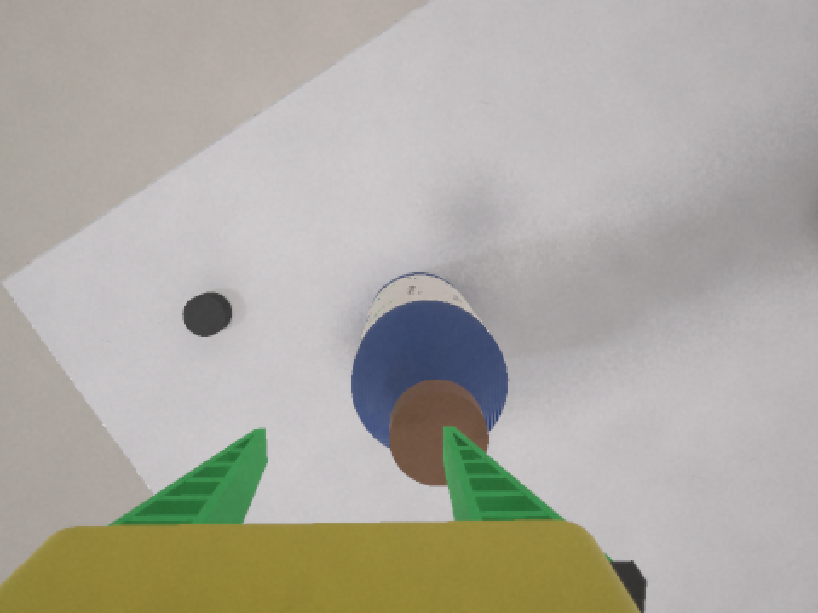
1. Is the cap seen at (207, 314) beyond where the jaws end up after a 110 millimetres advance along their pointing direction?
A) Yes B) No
A
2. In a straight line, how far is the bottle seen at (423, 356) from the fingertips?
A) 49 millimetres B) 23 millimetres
A
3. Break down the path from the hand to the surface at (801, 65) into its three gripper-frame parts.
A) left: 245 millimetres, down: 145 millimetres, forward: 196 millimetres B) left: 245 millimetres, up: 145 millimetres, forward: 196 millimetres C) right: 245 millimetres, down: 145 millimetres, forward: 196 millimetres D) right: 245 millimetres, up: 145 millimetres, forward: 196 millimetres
D
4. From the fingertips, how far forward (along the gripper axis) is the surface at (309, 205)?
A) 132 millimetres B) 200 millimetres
B
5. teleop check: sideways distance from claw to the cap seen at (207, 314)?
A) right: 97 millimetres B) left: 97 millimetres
B
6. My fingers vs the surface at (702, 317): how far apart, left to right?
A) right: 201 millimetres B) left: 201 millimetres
A
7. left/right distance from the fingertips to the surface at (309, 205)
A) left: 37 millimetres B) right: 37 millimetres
A
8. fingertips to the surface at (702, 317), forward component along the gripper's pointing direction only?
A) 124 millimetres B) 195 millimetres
B
